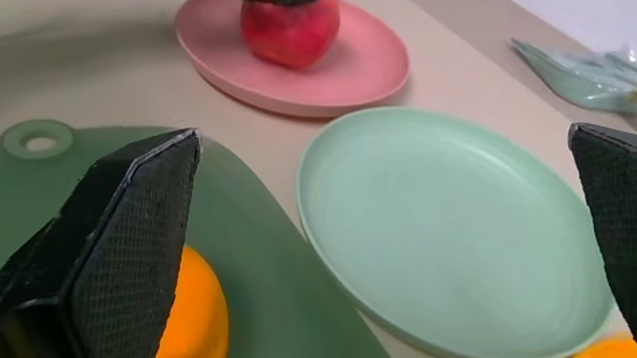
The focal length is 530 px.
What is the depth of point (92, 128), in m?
0.324
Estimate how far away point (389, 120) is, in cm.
39.6
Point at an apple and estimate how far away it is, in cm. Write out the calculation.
Position in the image: (288, 35)
Endpoints: (244, 39), (339, 27)
Span in pixels = √((339 - 244)² + (39 - 27)²) = 96 px
Real span ≈ 7.5 cm
Distance from the camera = focal length · real span / span in pixels = 530 · 7.5 / 96 = 41.4 cm
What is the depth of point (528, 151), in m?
0.392
